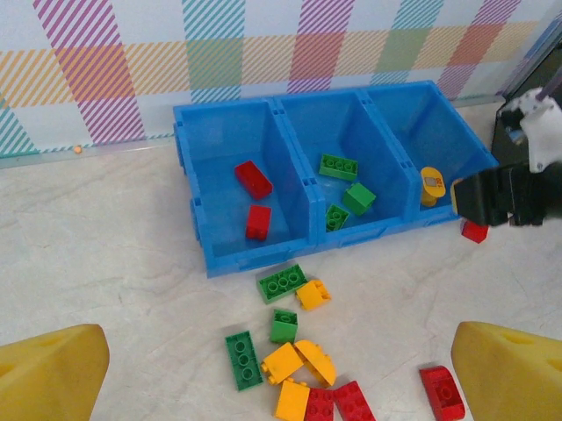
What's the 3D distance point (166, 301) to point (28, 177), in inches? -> In the real scene, point (166, 301) and point (28, 177) are separated by 12.0 in, point to point.
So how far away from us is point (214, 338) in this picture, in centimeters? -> Along the camera's viewing axis, point (214, 338) is 44.2 cm out.
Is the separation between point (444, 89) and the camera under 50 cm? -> no
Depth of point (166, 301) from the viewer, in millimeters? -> The depth of point (166, 301) is 459 mm.
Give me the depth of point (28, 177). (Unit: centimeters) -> Point (28, 177) has a depth from the camera of 53.4 cm.
